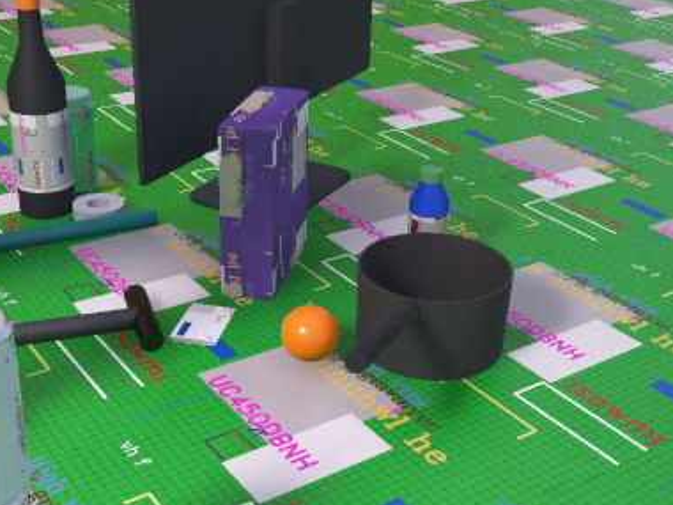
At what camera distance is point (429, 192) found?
1279 mm

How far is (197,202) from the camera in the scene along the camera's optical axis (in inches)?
58.95

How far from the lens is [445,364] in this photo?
109.5cm

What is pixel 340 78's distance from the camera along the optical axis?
1.669 metres

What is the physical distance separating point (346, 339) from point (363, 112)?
0.804 m

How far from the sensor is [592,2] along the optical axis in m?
2.784

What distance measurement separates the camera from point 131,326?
3.833 feet

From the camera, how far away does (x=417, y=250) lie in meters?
1.218

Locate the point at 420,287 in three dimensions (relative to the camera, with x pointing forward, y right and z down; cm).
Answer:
(123.8, 10.0, 4.2)

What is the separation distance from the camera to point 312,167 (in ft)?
5.308

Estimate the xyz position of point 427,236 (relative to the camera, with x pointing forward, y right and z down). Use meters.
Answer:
(1.211, 0.106, -0.019)

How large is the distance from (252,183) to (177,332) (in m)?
0.188
